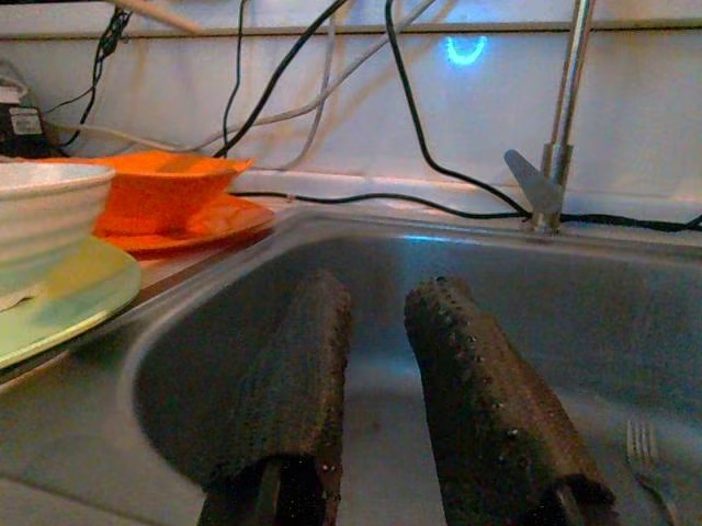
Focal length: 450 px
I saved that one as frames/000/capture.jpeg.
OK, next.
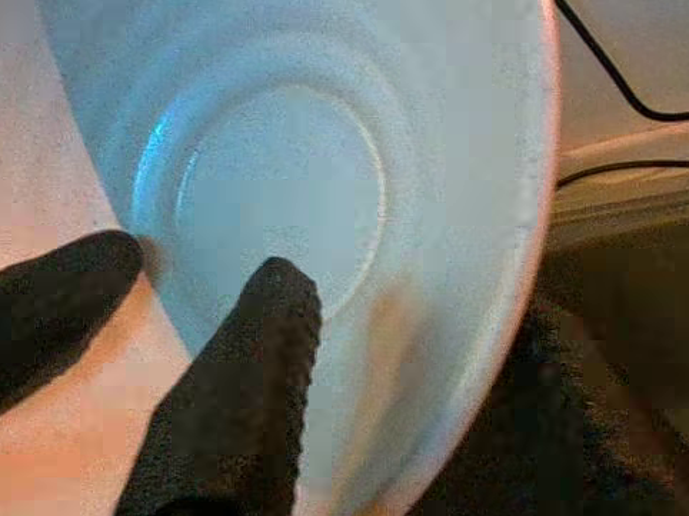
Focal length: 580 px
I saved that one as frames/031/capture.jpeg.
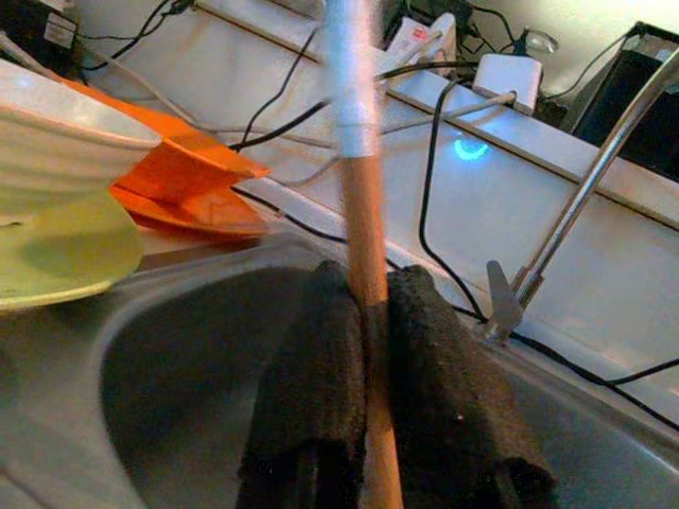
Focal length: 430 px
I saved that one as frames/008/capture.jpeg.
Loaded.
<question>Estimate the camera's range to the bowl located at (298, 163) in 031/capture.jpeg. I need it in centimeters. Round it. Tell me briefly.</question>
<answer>That's 15 centimeters.</answer>
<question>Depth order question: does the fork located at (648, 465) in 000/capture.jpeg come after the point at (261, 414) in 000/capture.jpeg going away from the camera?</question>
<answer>Yes</answer>
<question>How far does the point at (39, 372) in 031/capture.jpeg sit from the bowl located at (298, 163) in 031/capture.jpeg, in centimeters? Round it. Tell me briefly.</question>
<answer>They're about 9 centimeters apart.</answer>
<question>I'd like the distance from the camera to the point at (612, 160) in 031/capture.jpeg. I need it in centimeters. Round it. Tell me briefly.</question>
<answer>Depth: 48 centimeters.</answer>
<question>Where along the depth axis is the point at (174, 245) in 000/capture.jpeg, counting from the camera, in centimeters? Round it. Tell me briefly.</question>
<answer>Somewhere near 34 centimeters.</answer>
